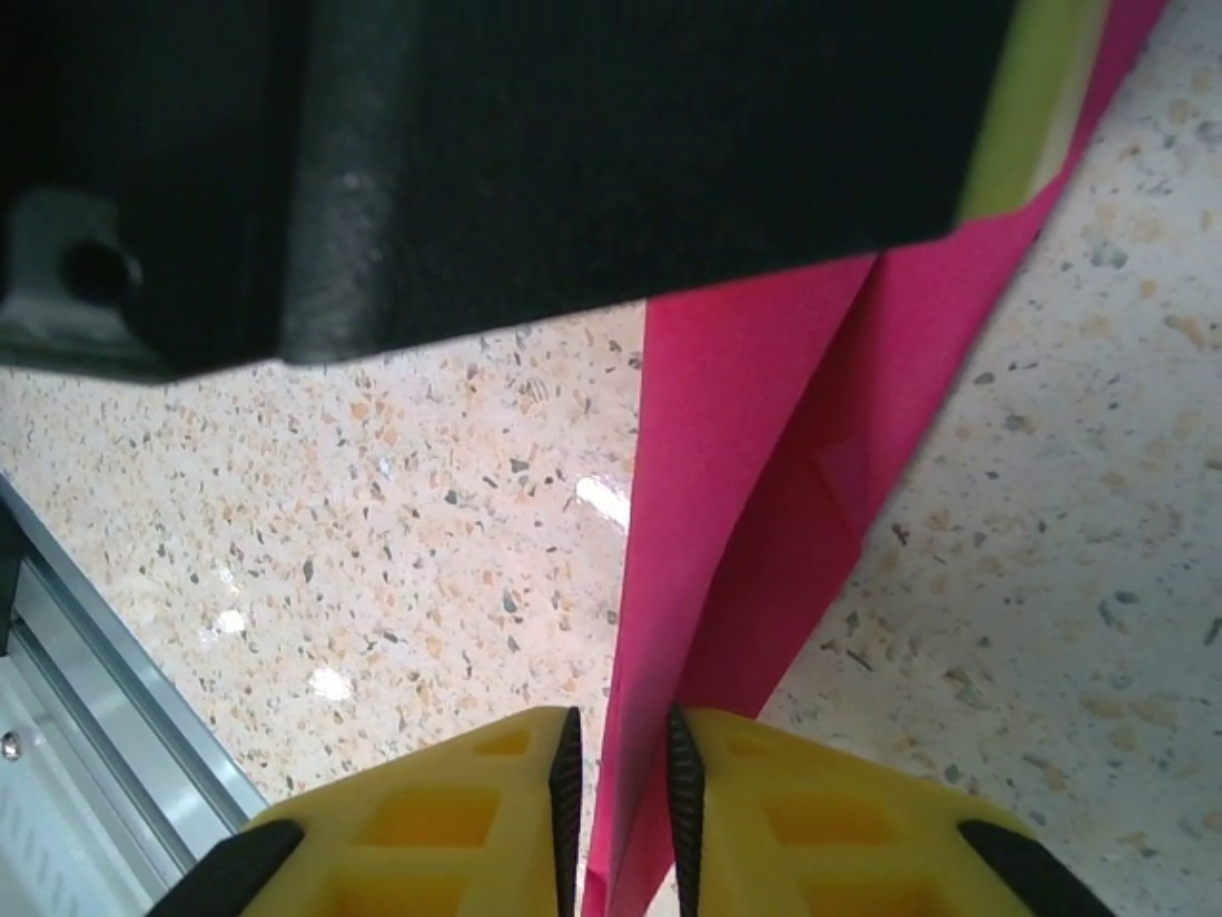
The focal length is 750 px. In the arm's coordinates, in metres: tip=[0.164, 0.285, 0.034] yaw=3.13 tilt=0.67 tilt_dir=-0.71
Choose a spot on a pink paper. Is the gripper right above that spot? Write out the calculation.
Pink paper: pixel (795, 383)
Where the gripper would land: (681, 703)
Offset right in the picture ~ 0.014 m
Offset up in the picture ~ 0.045 m
Picture right, in the arm's axes = (cos(yaw), sin(yaw)) = (cos(3.13), sin(3.13)) = (-1.000, 0.012)
Picture up, in the arm's axes = (-sin(yaw), cos(yaw)) = (-0.012, -1.000)
Move = offset right * picture right + offset up * picture up = 0.014 * (-1.000, 0.012) + 0.045 * (-0.012, -1.000) = (-0.015, -0.045) m
Goal = tip + move = (0.164, 0.285) + (-0.015, -0.045) = (0.149, 0.240) m
Distance to move = sqrt((-0.015)**2 + (-0.045)**2) = 0.047 m
Lined up (within 0.02 m)? 0.047 >= 0.02, so no
